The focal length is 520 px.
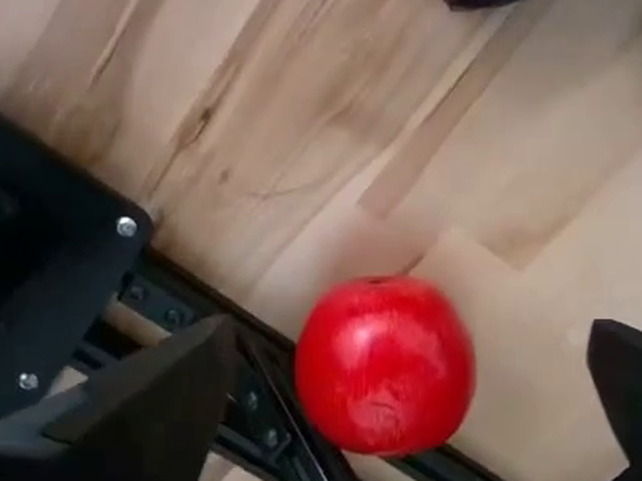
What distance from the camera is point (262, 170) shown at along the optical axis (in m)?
0.266

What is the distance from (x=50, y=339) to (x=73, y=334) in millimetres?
11

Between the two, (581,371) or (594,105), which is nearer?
(594,105)

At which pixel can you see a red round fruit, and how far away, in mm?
[384,366], 219 mm

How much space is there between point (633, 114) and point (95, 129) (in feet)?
0.858

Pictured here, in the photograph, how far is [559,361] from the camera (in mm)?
291

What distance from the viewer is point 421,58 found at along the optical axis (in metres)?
0.239

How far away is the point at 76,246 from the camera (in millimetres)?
260

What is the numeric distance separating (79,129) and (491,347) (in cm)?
24.7

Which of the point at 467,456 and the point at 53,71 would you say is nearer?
the point at 53,71

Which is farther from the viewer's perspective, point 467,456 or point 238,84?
point 467,456

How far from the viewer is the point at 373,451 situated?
229 mm

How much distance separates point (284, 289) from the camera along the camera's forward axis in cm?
29.0

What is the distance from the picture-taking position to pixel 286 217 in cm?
27.4

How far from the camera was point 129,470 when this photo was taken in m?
0.070

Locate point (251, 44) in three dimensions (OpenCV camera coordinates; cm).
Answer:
(-3.1, -9.0, 24.5)

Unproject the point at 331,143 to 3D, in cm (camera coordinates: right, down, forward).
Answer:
(0.6, -4.8, 25.8)

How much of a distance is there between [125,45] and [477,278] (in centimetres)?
20.8
